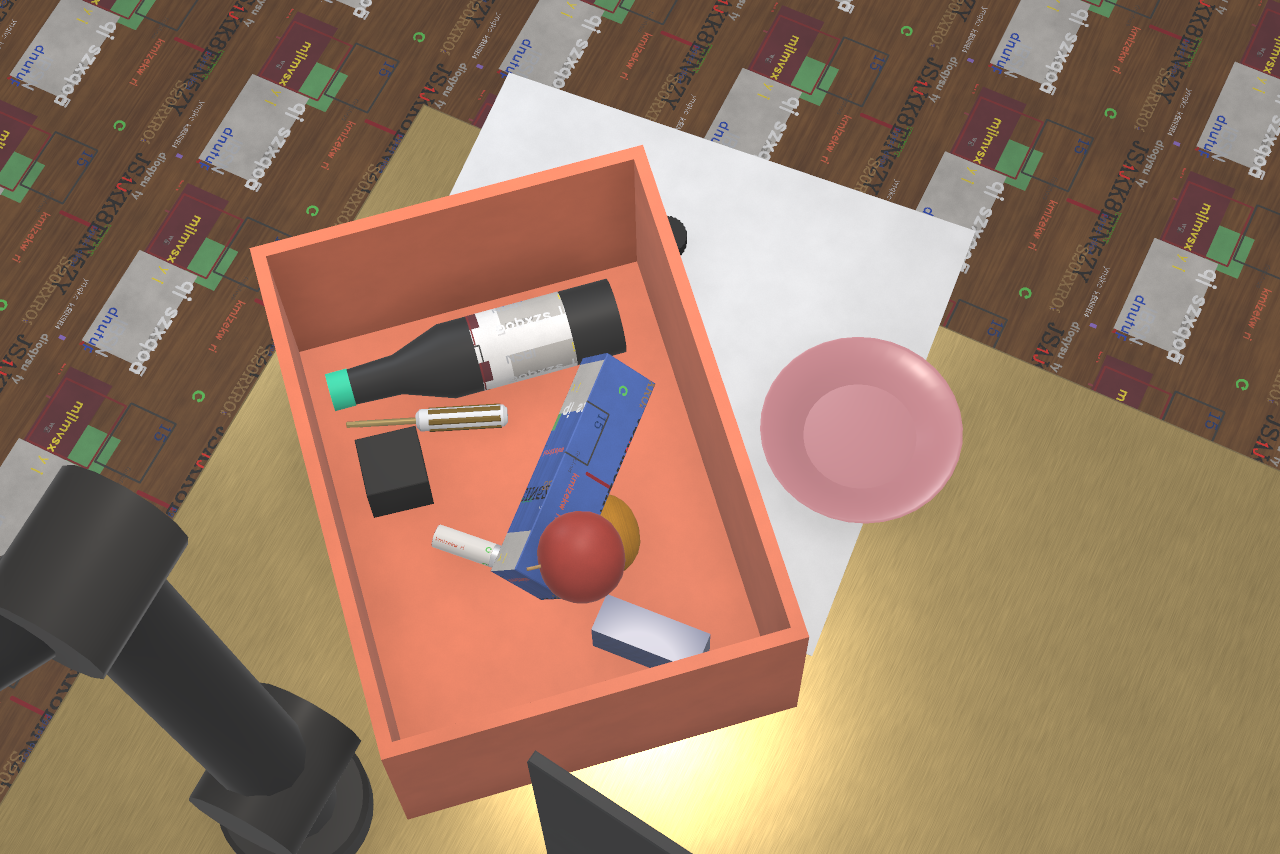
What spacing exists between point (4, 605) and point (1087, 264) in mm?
1890

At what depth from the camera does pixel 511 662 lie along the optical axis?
1.75 m

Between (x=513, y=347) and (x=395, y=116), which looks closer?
(x=513, y=347)

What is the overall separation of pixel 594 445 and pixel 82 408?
1310mm

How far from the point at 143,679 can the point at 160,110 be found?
174.9 cm

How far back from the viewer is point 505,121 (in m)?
1.94

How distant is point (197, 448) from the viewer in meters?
2.83

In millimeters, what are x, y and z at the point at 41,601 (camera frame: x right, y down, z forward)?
(-328, 96, 1277)

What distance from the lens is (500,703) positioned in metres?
1.74

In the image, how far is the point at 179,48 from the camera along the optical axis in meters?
3.05

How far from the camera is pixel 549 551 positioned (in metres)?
1.64

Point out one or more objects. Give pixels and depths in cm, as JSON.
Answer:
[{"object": "box", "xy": [575, 462], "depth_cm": 170.1}, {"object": "block", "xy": [645, 634], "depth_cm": 172.1}]

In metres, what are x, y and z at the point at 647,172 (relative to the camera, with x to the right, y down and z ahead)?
(0.006, -0.188, 1.727)

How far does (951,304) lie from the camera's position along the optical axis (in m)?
2.89

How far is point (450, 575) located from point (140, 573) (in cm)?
49.7

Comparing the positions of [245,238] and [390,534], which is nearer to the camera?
[390,534]

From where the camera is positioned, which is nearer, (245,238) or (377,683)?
(377,683)

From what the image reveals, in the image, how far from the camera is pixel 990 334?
9.426 feet
